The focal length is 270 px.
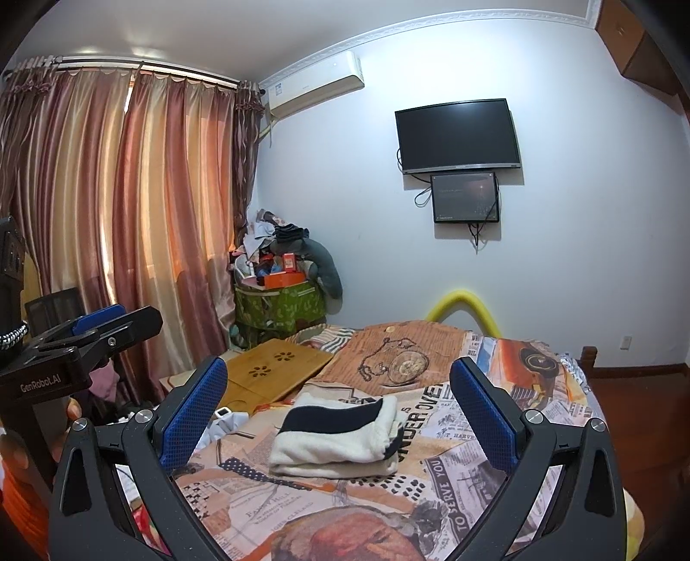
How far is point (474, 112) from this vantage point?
1.164 meters

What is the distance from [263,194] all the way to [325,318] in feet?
4.028

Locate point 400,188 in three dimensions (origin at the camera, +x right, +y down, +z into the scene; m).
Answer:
(0.411, -0.632, 1.607)

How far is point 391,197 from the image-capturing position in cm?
165.3

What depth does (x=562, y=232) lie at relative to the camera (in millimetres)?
1104

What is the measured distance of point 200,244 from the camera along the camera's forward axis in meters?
1.751

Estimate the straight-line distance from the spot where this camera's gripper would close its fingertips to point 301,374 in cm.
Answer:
80.7

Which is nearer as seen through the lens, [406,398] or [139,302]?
[406,398]

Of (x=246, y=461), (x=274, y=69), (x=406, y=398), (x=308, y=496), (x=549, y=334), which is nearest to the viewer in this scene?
(x=308, y=496)

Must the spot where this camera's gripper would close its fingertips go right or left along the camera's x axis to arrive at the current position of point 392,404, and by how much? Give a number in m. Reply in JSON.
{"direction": "right", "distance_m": 0.102}

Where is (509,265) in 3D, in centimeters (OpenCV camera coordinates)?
(101.7, -12.6, 133.2)

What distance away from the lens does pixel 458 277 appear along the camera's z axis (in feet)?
5.006

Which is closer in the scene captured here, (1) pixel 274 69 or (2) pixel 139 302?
(2) pixel 139 302

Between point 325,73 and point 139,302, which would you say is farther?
point 325,73

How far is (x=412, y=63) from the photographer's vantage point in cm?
131.3

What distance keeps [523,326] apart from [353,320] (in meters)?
1.214

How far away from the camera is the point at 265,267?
1.936 metres

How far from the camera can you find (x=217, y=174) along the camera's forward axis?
6.111 feet

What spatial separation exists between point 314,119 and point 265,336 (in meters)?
1.749

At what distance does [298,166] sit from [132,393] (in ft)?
6.891

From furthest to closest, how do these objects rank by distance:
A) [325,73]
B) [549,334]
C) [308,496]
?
[325,73] → [549,334] → [308,496]

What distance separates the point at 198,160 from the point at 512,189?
2170 mm

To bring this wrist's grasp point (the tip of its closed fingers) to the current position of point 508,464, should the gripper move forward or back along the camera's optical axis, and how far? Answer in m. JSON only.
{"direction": "back", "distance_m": 0.074}

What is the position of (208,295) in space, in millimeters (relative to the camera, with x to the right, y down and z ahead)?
(-915, 62, 1764)

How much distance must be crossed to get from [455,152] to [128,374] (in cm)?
243.6

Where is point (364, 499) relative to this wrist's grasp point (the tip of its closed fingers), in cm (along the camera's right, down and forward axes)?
(3.9, 26.7, 16.2)

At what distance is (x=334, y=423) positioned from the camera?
0.443 m
